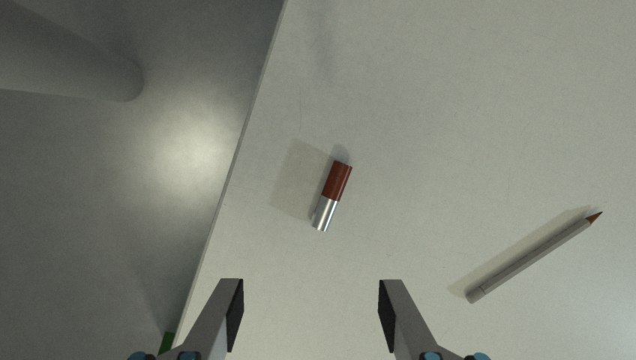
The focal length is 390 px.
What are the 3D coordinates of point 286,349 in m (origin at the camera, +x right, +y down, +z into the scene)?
(-0.025, 0.131, 0.298)

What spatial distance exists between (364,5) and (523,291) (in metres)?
0.271

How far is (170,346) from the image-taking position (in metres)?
0.870

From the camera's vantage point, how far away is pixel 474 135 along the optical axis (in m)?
0.301

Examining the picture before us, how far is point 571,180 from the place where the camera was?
0.327 metres

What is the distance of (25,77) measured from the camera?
1.269ft

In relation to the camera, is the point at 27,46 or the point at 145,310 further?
the point at 145,310

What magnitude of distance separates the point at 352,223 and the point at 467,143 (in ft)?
0.361

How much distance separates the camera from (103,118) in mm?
817

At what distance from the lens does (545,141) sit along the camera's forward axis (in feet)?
1.035

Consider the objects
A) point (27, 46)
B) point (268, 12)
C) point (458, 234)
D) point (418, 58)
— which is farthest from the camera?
point (268, 12)

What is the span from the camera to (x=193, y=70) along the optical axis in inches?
32.98

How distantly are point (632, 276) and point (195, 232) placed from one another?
2.586 feet

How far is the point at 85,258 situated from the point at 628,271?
0.949 meters

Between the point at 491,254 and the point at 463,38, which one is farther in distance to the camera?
the point at 491,254

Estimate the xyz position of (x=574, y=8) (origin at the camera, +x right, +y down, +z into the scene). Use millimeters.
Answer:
(200, -134, 301)

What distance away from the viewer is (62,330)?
34.22 inches

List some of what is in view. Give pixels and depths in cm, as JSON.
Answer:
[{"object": "pencil", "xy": [530, 259], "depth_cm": 32.2}, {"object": "battery", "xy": [331, 196], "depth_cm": 27.0}]
